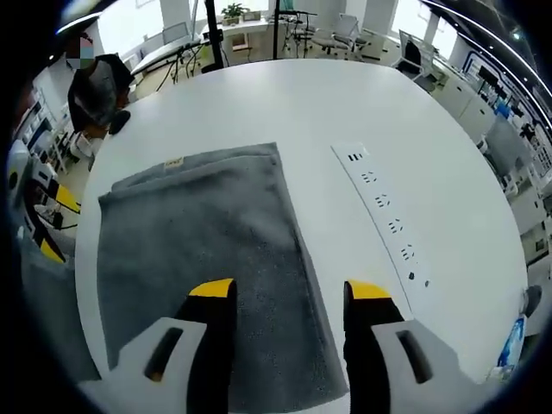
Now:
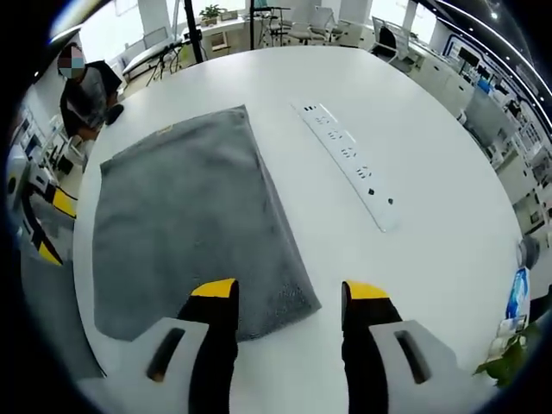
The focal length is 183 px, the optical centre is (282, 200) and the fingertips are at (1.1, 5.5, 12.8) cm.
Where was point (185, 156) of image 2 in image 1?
[198, 213]
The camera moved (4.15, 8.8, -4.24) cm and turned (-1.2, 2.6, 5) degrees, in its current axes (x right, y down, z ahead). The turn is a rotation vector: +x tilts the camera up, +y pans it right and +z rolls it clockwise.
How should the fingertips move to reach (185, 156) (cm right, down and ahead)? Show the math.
Same point in image 1: (198, 213)
Lens distortion: too large to triangulate
Estimated depth ≈ 25.9 cm
Right of the camera ≈ -15.9 cm
Down from the camera ≈ -7.1 cm
Offset = (right, down, depth) - fingertips = (-15.9, -7.1, 25.9) - (1.1, 5.5, 12.8) = (-17.0, -12.6, 13.1) cm
Would the fingertips close on that exact spot? no
